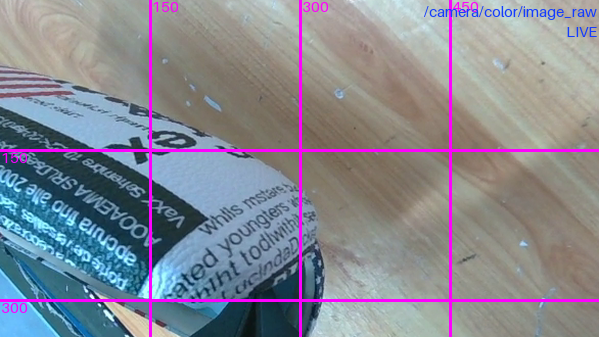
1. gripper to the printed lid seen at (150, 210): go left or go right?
Left
